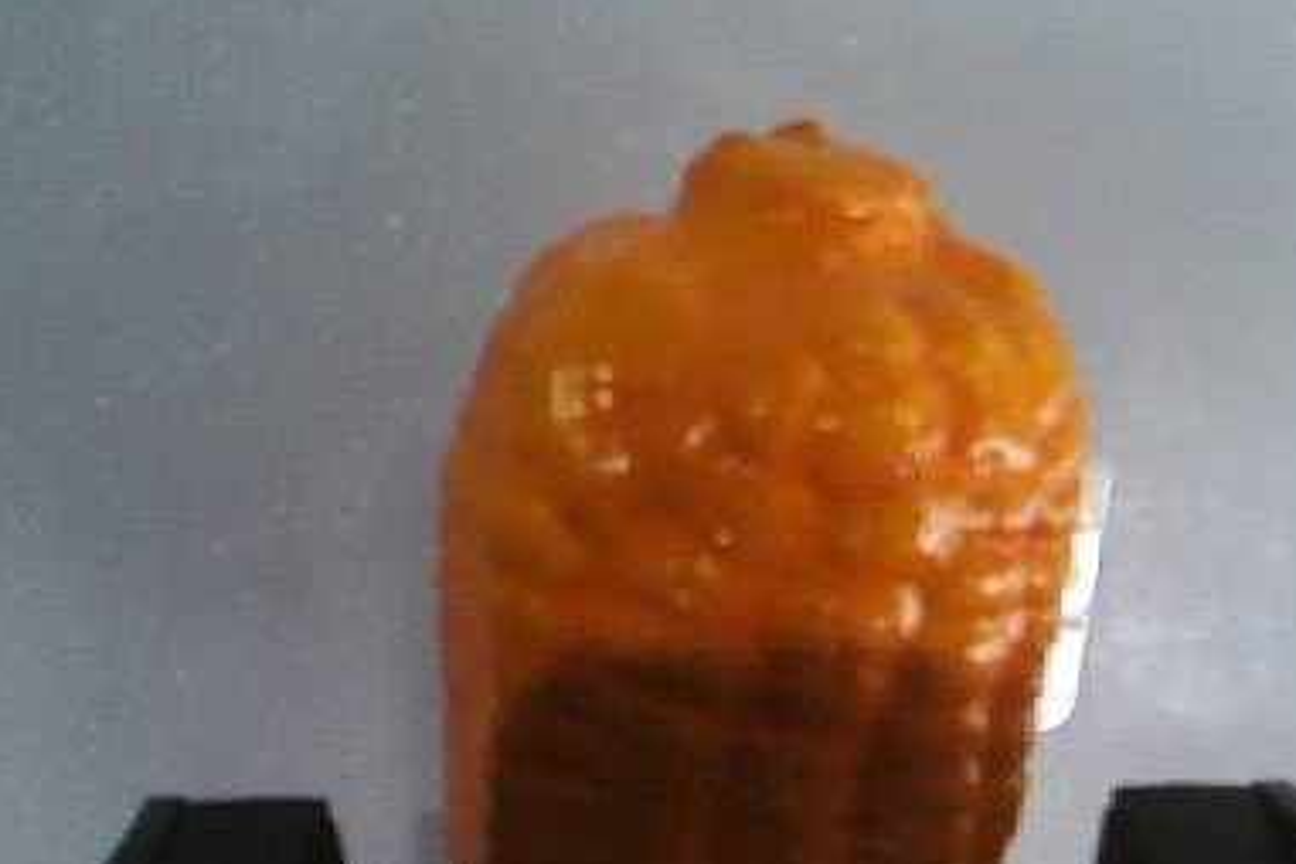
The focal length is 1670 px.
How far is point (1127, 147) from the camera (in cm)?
14.6
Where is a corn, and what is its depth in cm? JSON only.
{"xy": [767, 457], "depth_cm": 10.6}
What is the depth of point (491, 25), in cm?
14.1
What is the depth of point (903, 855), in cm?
11.4
